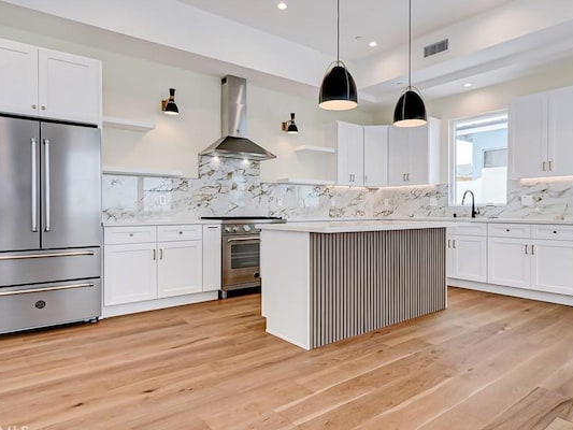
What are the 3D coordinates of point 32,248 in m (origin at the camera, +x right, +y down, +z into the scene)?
(-2.21, 0.29, 3.45)

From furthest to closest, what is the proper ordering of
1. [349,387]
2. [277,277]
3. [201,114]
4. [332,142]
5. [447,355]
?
1. [332,142]
2. [201,114]
3. [277,277]
4. [447,355]
5. [349,387]

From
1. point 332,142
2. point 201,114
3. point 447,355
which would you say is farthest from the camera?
point 332,142

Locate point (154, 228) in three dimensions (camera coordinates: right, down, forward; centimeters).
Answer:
(-142, 14, 419)

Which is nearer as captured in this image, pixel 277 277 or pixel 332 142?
pixel 277 277

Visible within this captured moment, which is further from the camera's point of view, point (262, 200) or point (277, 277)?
point (262, 200)

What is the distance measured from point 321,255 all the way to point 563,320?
8.63 ft

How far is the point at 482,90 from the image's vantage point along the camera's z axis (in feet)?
18.1

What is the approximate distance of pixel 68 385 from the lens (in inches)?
96.0

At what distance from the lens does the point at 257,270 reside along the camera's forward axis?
500 centimetres

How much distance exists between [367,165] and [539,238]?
9.35ft

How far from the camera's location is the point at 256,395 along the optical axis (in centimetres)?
225

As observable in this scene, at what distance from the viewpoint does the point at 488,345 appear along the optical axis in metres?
2.99

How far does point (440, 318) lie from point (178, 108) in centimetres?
397

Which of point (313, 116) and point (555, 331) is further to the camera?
point (313, 116)

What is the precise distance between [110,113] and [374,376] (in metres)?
3.97

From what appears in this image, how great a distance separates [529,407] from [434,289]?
78.3 inches

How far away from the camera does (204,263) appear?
458 centimetres

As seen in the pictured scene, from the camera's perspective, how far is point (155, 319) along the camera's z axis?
12.8 feet

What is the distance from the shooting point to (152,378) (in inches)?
98.8

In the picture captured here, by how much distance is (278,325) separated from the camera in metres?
3.27

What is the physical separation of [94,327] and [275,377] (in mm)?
2087

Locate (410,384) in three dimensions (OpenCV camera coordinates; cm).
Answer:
(77, 105, 234)
